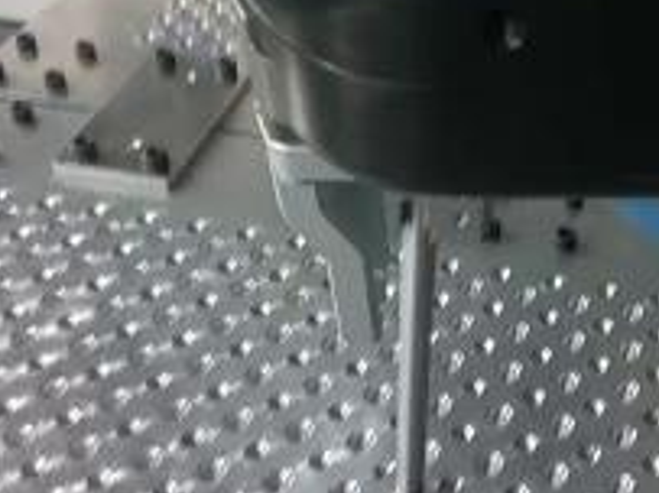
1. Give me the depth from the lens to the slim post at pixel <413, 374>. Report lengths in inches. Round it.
About 10 in.
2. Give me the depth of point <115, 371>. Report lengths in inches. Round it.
About 13 in.
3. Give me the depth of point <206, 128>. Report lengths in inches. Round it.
About 17 in.
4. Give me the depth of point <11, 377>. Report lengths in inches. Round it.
About 13 in.
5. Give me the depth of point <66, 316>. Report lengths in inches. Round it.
About 14 in.
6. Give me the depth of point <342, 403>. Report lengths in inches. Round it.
About 13 in.
